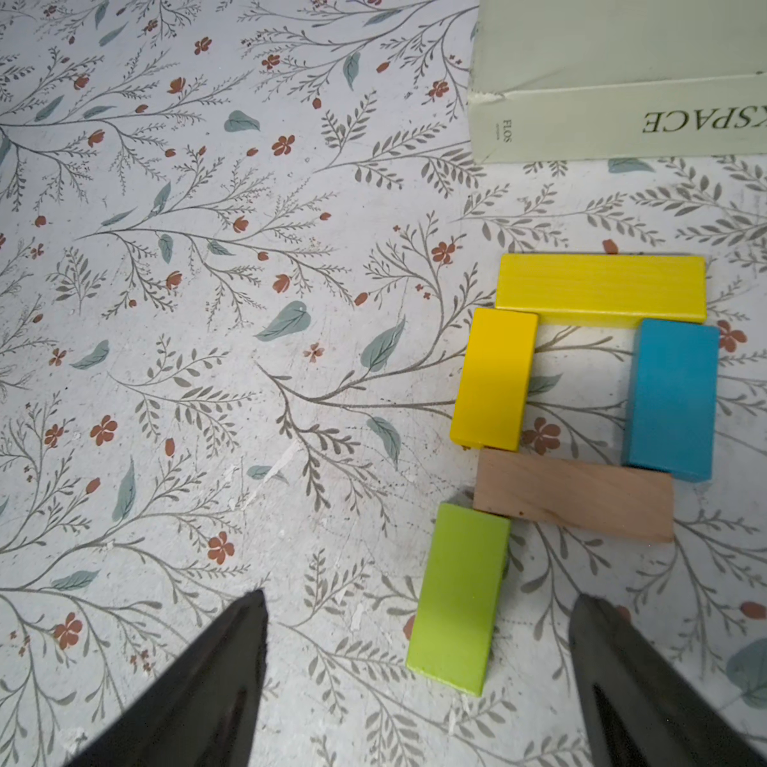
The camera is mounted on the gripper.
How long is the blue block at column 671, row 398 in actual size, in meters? Estimated 0.060 m.
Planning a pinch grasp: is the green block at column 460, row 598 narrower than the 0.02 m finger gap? Nope
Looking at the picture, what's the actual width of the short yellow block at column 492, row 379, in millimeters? It measures about 30 mm.
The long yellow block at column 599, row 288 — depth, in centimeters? Around 19.7 cm.
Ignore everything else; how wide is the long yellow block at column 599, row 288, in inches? I'd estimate 1.3 in.
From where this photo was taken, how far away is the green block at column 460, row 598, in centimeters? I'd say 16.9 cm.
